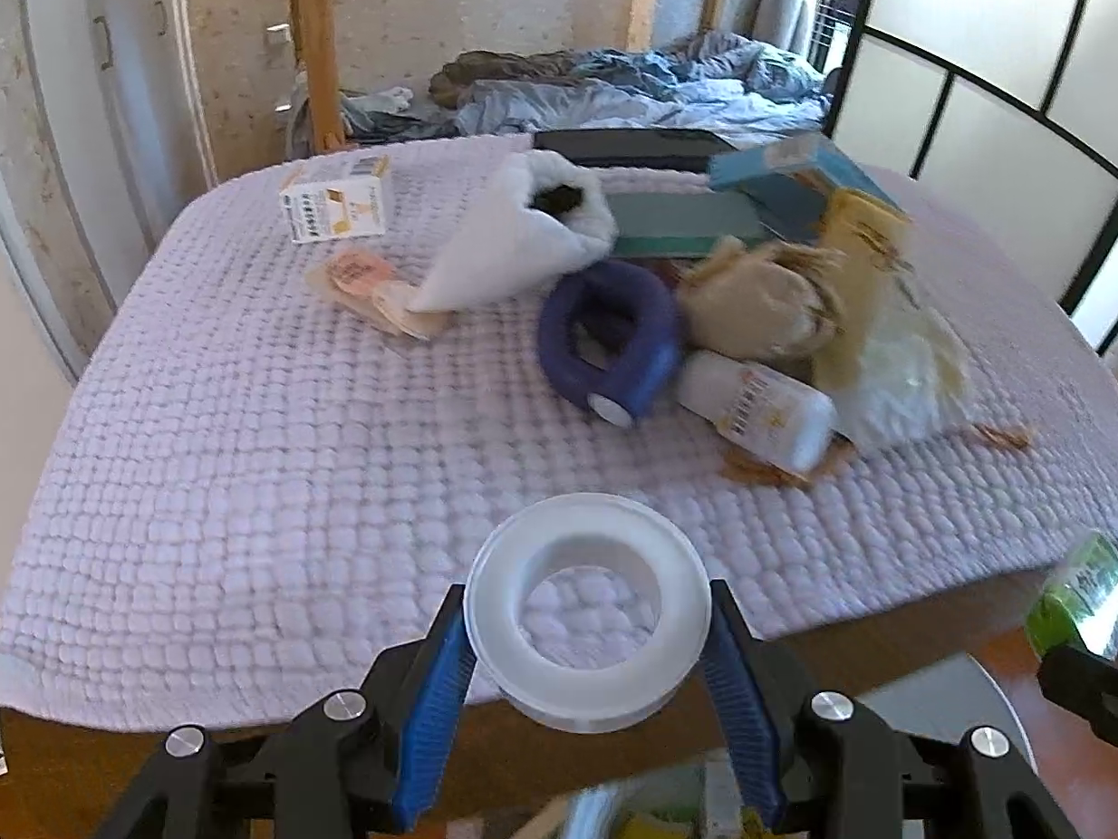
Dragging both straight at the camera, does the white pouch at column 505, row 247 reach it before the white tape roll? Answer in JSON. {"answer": "no"}
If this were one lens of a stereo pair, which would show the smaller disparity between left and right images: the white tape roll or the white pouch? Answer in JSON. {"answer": "the white pouch"}
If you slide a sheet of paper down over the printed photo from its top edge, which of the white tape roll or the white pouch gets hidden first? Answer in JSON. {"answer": "the white pouch"}
